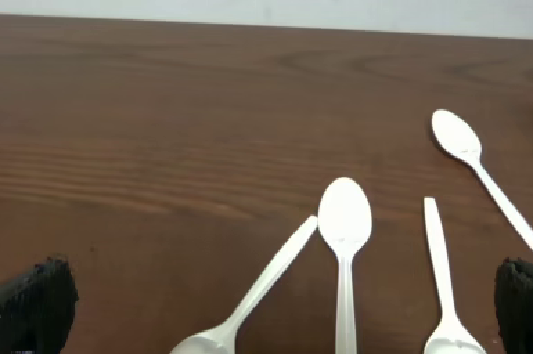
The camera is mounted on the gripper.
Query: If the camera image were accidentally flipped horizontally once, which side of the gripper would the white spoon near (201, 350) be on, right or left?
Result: Right.
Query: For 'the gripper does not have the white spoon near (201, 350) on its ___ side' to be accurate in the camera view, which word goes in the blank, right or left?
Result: Right.
